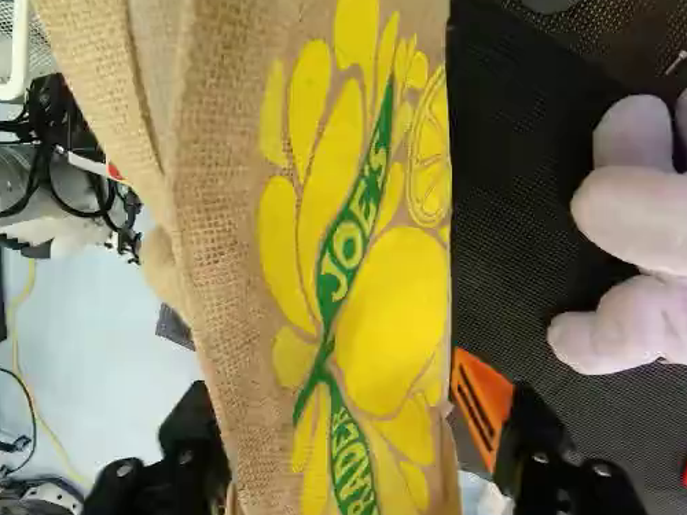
Give me the range from the camera to the bag located at (x=375, y=313). Measure in centimeters. Just the number.

24.3

Is distance camera to the spot at (x=182, y=434) smaller than 6.8 cm? Write 1 for yes and 0 for no.

0

Please report the distance between the lens and the spot at (x=533, y=146). Measure in centimeters. Just the number.

32.9

How far is the spot at (x=422, y=197) from where the picture was taken (centimeters)? Just the number.

26.3

